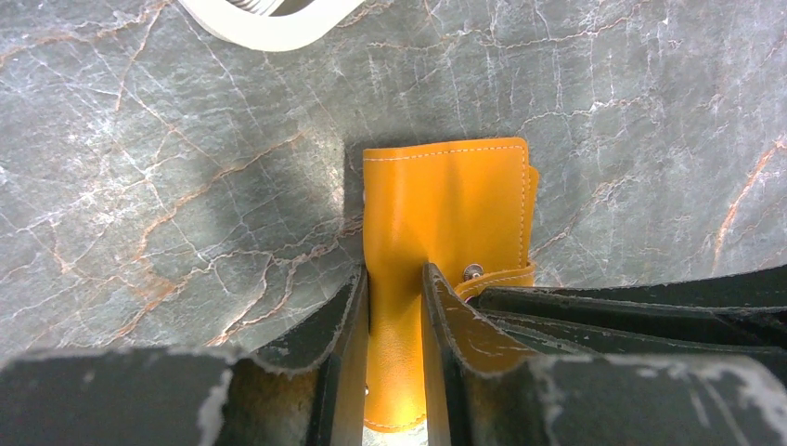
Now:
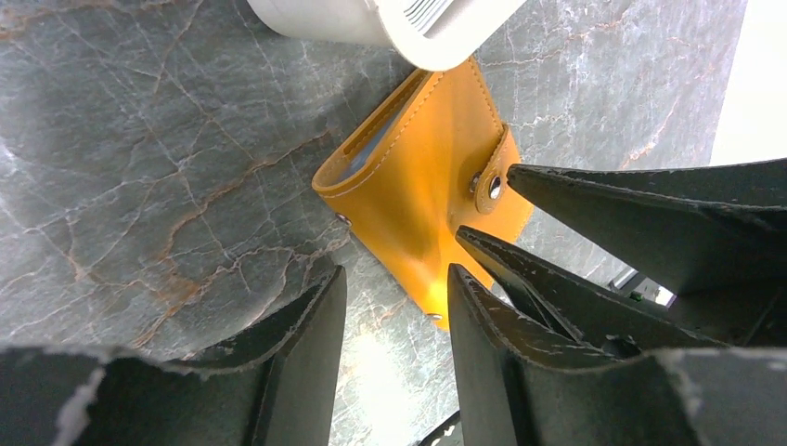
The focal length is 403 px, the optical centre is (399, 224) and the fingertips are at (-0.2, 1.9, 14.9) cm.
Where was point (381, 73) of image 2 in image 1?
[361, 70]
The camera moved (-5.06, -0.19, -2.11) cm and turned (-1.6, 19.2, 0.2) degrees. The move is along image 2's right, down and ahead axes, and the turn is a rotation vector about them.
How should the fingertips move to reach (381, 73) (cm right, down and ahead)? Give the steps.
In image 1: (361, 70)
Lens distortion: small
With the camera's turn undone = (361, 70) rotated by (1.6, -19.2, -0.2) degrees = (213, 42)
Disparity in x = 213 - 381 = -168 px
Pixels from centre = 213 - 399 = -186 px
Depth = (focal length * move right - pixels from centre * move ahead) / disparity = (403 * (-5.06) - (-186) * (-2.11)) / (-168) = (-2039.18 - 392.46) / (-168) = -2431.64 / (-168) = 14.5 cm
Right of the camera = (x - centre x) * depth / focal length = (381 - 399) * 14.5 / 403 = -0.6 cm
Down from the camera = (y - centre y) * depth / focal length = (73 - 224) * 14.5 / 403 = -5.4 cm
Offset = (right, down, depth) - fingertips = (-0.6, -5.4, 14.5) - (-0.2, 1.9, 14.9) = (-0.4, -7.3, -0.4) cm
Between the fingers? no
